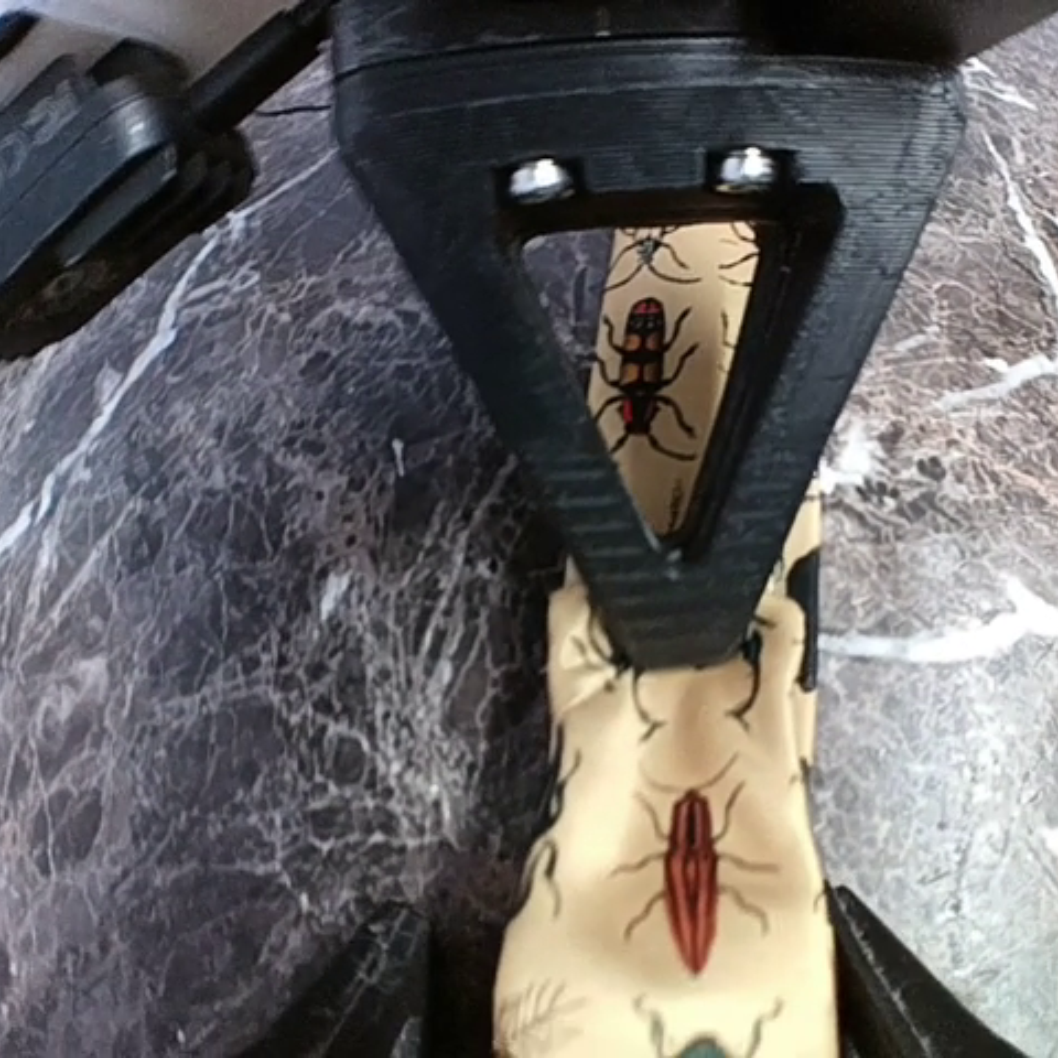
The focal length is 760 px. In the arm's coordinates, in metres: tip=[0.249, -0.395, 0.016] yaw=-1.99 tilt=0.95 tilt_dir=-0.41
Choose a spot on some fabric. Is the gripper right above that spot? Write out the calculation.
Fabric: pixel (686, 882)
Spot straight below the gripper: (618, 933)
Offset right in the image ~ 0.009 m
Offset up in the image ~ 0.005 m
Image right, in the arm's axes = (cos(yaw), sin(yaw)) = (cos(-1.99), sin(-1.99)) = (-0.407, -0.913)
Image up, in the arm's axes = (-sin(yaw), cos(yaw)) = (0.913, -0.407)
Move = offset right * image right + offset up * image up = 0.009 * (-0.407, -0.913) + 0.005 * (0.913, -0.407) = (0.001, -0.010) m
New position = tip + move = (0.249, -0.395) + (0.001, -0.010) = (0.250, -0.405) m
Distance to move = sqrt(0.001**2 + (-0.010)**2) = 0.010 m
Lined up (within 0.02 m)? 0.010 < 0.02, so yes
